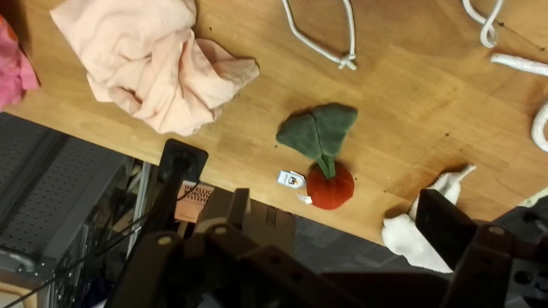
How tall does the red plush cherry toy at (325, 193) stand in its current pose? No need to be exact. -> 67 millimetres
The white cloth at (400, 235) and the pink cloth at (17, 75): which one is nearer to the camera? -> the pink cloth
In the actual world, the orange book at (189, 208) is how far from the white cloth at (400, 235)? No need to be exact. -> 812 millimetres
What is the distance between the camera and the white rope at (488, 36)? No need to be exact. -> 386 millimetres
